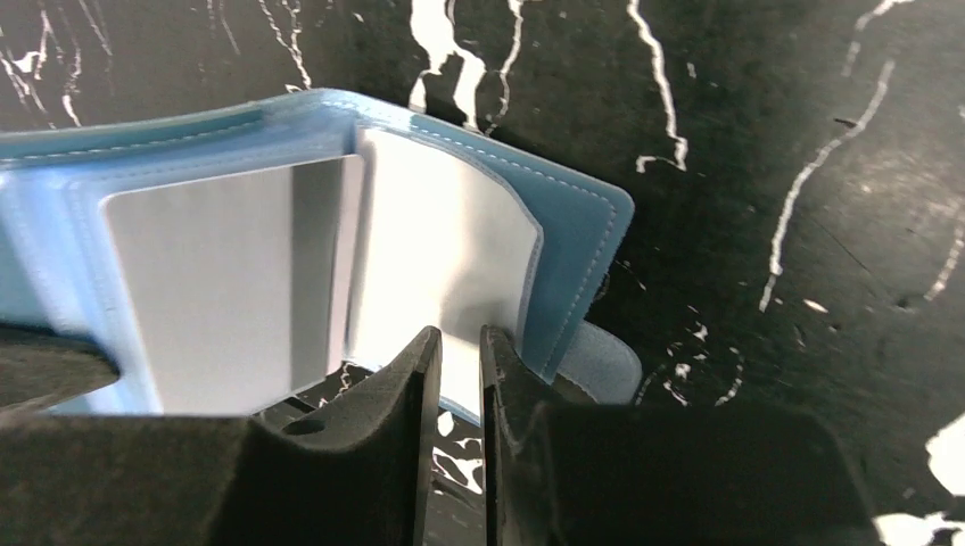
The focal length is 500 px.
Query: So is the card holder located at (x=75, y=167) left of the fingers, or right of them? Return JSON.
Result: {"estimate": "left"}
